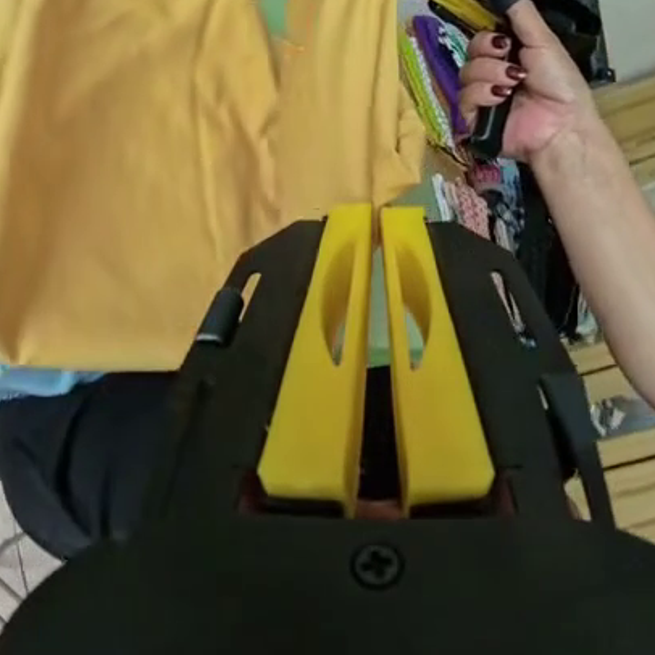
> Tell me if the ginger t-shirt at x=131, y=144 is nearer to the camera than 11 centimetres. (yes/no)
No
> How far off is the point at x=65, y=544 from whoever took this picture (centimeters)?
27.1 centimetres
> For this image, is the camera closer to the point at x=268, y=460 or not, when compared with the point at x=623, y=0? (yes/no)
Yes
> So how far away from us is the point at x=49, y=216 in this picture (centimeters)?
18.3 centimetres
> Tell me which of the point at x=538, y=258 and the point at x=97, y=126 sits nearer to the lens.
The point at x=97, y=126
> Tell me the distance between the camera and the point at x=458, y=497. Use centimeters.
6.7 centimetres
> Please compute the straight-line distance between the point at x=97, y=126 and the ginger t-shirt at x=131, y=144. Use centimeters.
2.2 centimetres
